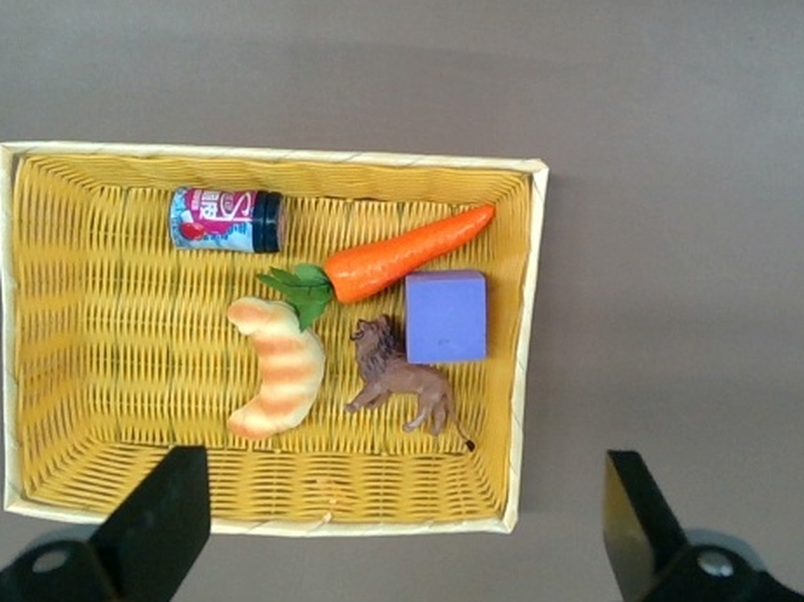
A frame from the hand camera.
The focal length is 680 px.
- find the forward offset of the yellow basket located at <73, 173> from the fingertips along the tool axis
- 34.9 cm
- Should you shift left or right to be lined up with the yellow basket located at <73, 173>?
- left
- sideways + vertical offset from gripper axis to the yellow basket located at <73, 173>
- 27.4 cm to the left, 5.5 cm up
